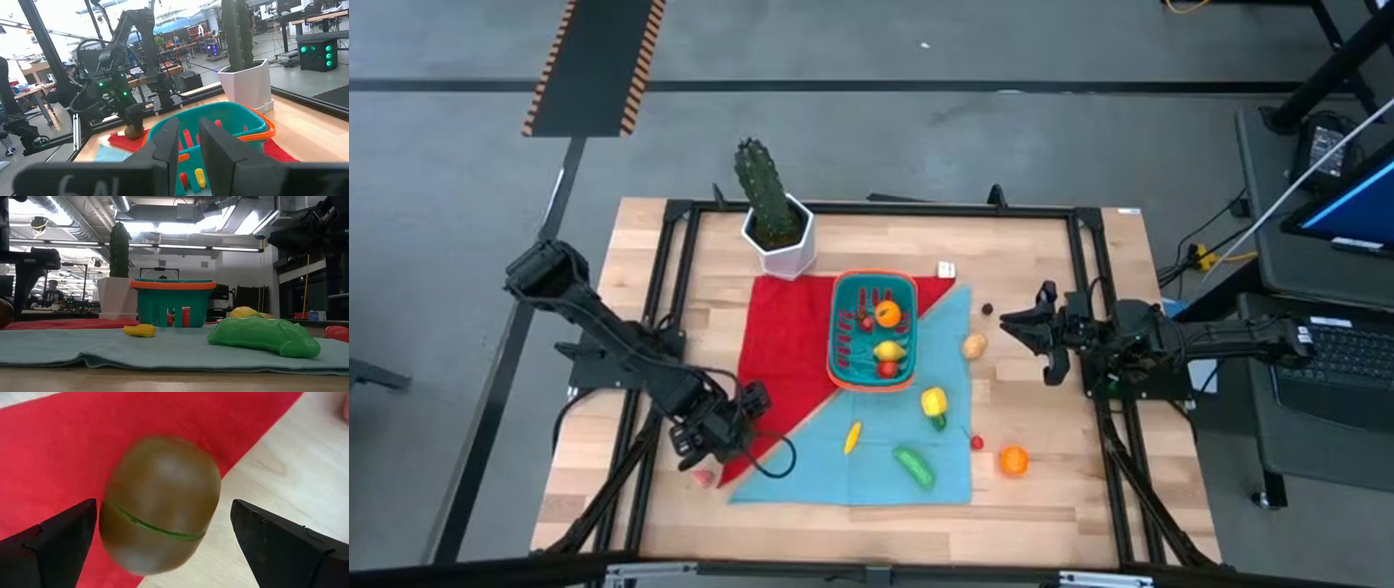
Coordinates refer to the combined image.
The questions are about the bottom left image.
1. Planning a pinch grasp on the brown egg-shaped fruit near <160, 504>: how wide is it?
4.8 cm
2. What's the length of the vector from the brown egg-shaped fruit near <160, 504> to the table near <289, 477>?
7.5 cm
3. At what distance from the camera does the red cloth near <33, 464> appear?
12.5 cm
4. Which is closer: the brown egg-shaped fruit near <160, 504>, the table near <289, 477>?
the brown egg-shaped fruit
